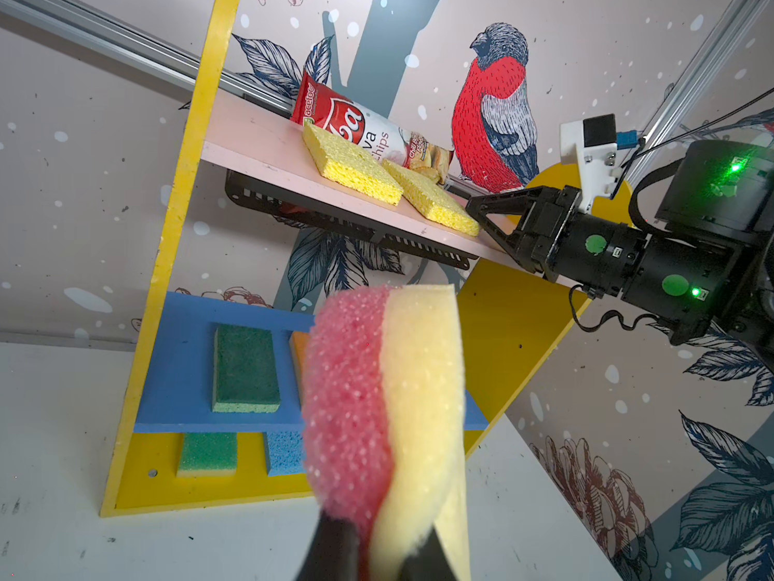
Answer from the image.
[request] How wide is the green sponge @ (246,389) from the gripper's point of view? Round it. Answer in a sentence.
[reply] The breadth of the green sponge @ (246,389) is about 7 cm.
[request] What distance is there between the pink underside @ (347,445) and the green sponge @ (246,389)? Round it. Answer in a sentence.
[reply] distance from the pink underside @ (347,445) to the green sponge @ (246,389) is roughly 36 cm
[request] At what distance from the camera does the blue sponge @ (285,443) appear? Round it. Answer in a sentence.
[reply] The z-distance from the camera to the blue sponge @ (285,443) is 51 cm.
[request] Estimate the camera's range to the green sponge @ (246,389). Round it. Answer in a sentence.
[reply] From where the picture was taken, the green sponge @ (246,389) is about 39 cm away.
[request] Need depth of the pink underside @ (347,445) from the camera. Round it. Answer in a sentence.
[reply] The pink underside @ (347,445) sits 7 cm from the camera.
